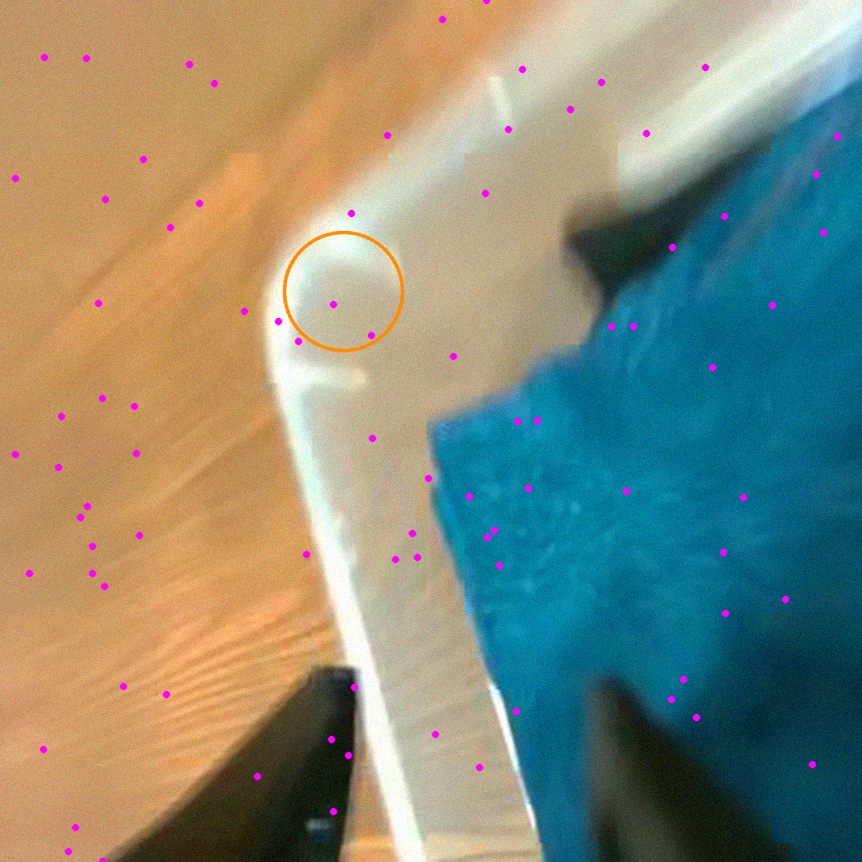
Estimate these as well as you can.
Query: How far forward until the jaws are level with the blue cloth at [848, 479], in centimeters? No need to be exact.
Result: 3 cm
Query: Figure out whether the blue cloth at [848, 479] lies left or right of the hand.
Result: right
